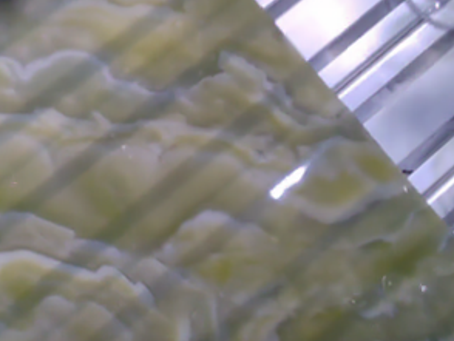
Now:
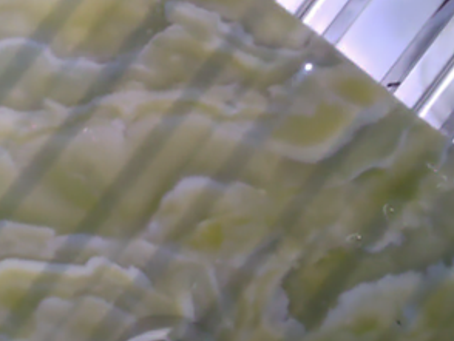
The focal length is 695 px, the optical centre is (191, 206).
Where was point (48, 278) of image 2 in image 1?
[58, 276]
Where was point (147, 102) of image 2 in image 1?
[186, 135]
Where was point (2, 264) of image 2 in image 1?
[17, 254]
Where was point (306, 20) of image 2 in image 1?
[340, 96]
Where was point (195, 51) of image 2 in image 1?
[238, 100]
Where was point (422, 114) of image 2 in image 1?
[429, 202]
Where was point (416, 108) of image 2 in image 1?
[425, 195]
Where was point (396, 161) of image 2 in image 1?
[400, 238]
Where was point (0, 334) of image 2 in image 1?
out of view
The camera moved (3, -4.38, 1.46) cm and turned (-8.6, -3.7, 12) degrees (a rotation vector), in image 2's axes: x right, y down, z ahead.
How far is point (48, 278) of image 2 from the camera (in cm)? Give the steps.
Match in image 1: (58, 276)
Lens distortion: small
Without the rotation = (58, 276) rotated by (8.6, 3.7, -12) degrees = (111, 193)
Disparity in y = 193 − 278 = -85 px
Pixels from centre = 193 − 206 = -13 px
Depth = (focal length × move down − pixels from centre × move ahead) ÷ disparity = (695 × (-4.38) − (-13) × 1.46) ÷ (-85) = (-3044.1 − (-18.98)) ÷ (-85) = -3025.12 ÷ (-85) = 35.6 cm
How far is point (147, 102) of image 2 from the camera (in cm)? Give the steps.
Match in image 1: (186, 135)
Lens distortion: small
Without the rotation = (186, 135) rotated by (8.6, 3.7, -12) degrees = (205, 26)
Disparity in y = 26 − 102 = -76 px
Pixels from centre = 26 − 206 = -180 px
Depth = (focal length × move down − pixels from centre × move ahead) ÷ disparity = (695 × (-4.38) − (-180) × 1.46) ÷ (-76) = (-3044.1 − (-262.8)) ÷ (-76) = -2781.3 ÷ (-76) = 36.6 cm
